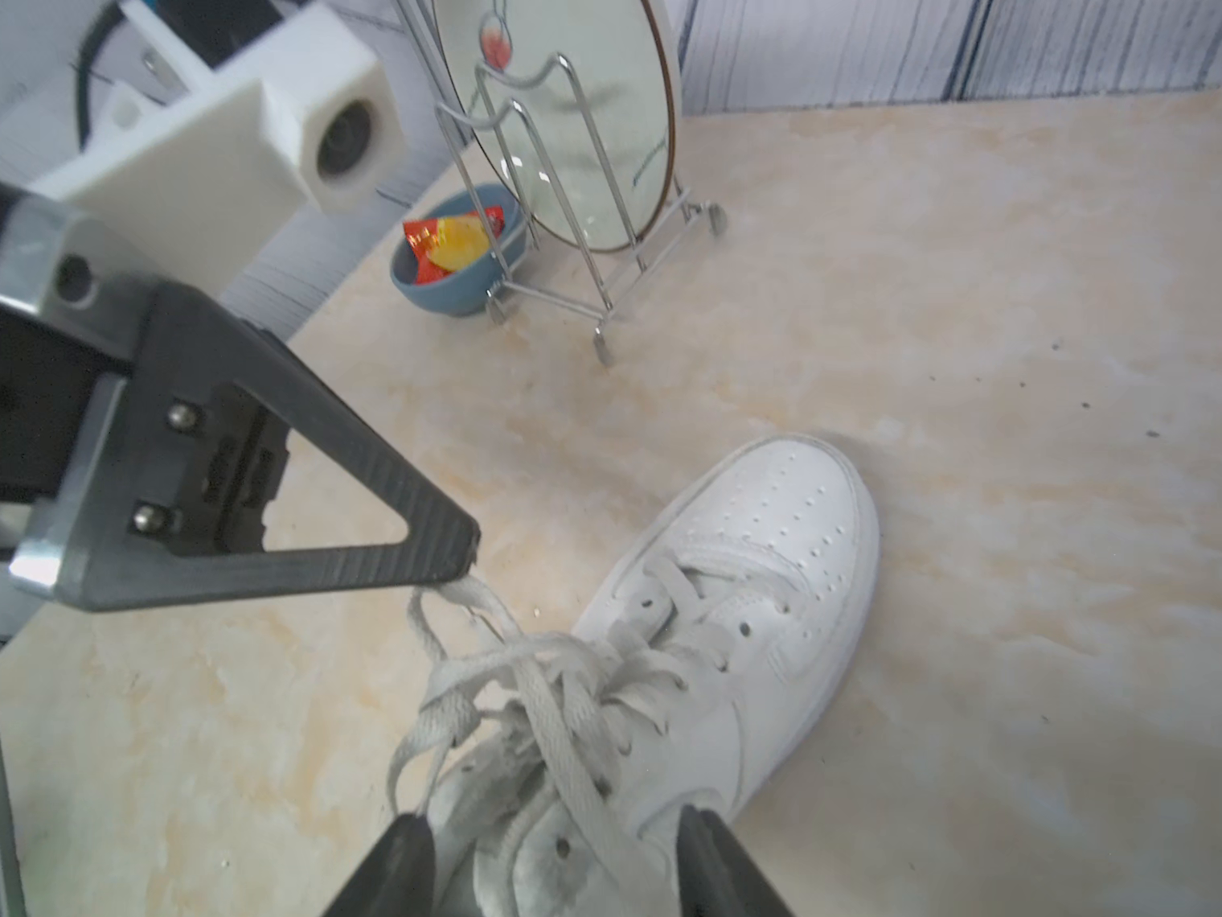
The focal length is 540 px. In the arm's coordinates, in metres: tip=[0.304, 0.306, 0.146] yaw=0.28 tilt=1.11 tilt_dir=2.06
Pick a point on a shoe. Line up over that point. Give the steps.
Shoe: pixel (661, 709)
Spot straight below the gripper: (621, 846)
Error right in the picture ≈ 0.010 m
Error up in the picture ≈ 0.030 m
Picture right, in the arm's axes = (cos(yaw), sin(yaw)) = (cos(0.28), sin(0.28)) = (0.961, 0.276)
Picture up, in the arm's axes = (-sin(yaw), cos(yaw)) = (-0.276, 0.961)
Move = error right · picture right + error up · picture up = 0.010 · (0.961, 0.276) + 0.030 · (-0.276, 0.961) = (0.001, 0.032) m
Target = tip + move = (0.304, 0.306) + (0.001, 0.032) = (0.305, 0.338) m
Length of the move = √(0.001² + 0.032²) = 0.032 m
Already lined up (within 0.02 m)? 0.032 ≥ 0.02, so no
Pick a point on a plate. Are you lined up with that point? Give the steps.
Plate: pixel (613, 34)
Spot straight below the gripper: (621, 846)
Error right in the picture ≈ 0.029 m
Error up in the picture ≈ 0.307 m
Picture right, in the arm's axes = (cos(yaw), sin(yaw)) = (cos(0.28), sin(0.28)) = (0.961, 0.276)
Picture up, in the arm's axes = (-sin(yaw), cos(yaw)) = (-0.276, 0.961)
Move = error right · picture right + error up · picture up = 0.029 · (0.961, 0.276) + 0.307 · (-0.276, 0.961) = (-0.057, 0.303) m
Target = tip + move = (0.304, 0.306) + (-0.057, 0.303) = (0.247, 0.609) m
Length of the move = √((-0.057)² + 0.303²) = 0.308 m
Lined up (within 0.02 m)? 0.308 ≥ 0.02, so no
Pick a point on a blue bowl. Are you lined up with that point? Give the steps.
Blue bowl: pixel (452, 296)
Spot straight below the gripper: (621, 846)
Error right in the picture ≈ -0.128 m
Error up in the picture ≈ 0.341 m
Picture right, in the arm's axes = (cos(yaw), sin(yaw)) = (cos(0.28), sin(0.28)) = (0.961, 0.276)
Picture up, in the arm's axes = (-sin(yaw), cos(yaw)) = (-0.276, 0.961)
Move = error right · picture right + error up · picture up = -0.128 · (0.961, 0.276) + 0.341 · (-0.276, 0.961) = (-0.217, 0.292) m
Target = tip + move = (0.304, 0.306) + (-0.217, 0.292) = (0.087, 0.598) m
Length of the move = √((-0.217)² + 0.292²) = 0.364 m
Lined up (within 0.02 m)? 0.364 ≥ 0.02, so no
